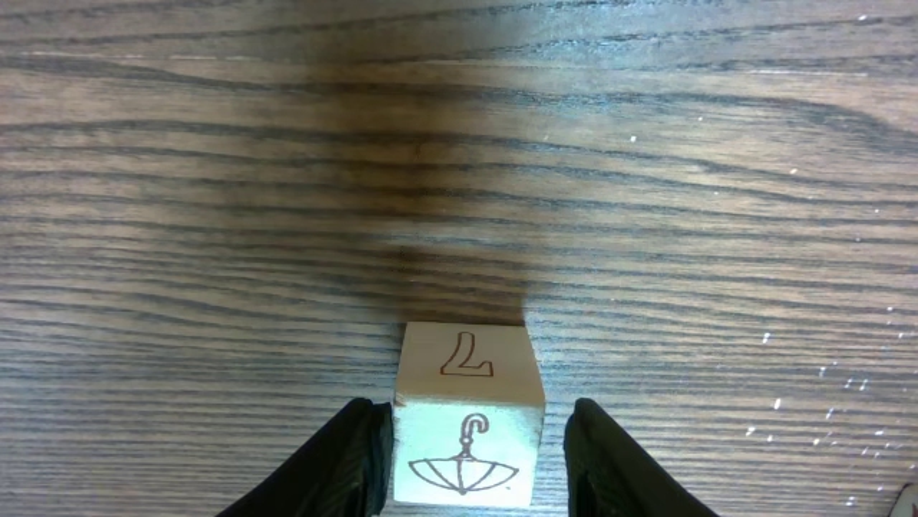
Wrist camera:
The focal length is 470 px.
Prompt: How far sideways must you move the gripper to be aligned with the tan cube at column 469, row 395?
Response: 0.1 in right or so.

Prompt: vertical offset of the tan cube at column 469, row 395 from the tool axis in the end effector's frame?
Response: Nudge it 0.3 in up.

